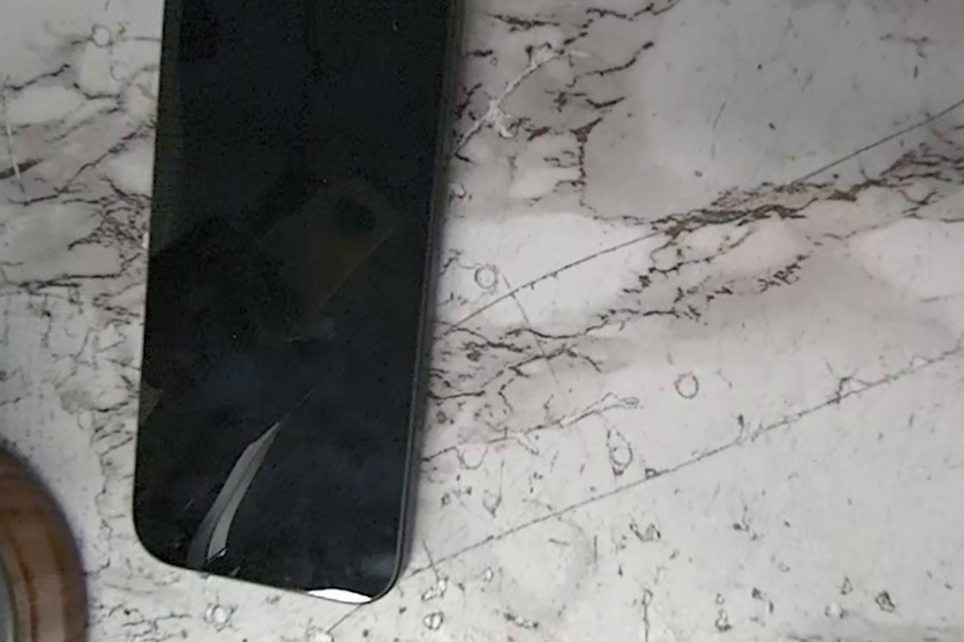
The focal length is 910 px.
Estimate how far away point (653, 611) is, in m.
0.22
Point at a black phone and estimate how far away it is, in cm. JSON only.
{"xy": [312, 22], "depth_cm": 20.7}
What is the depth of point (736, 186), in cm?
20.6
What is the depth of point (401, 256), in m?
0.21
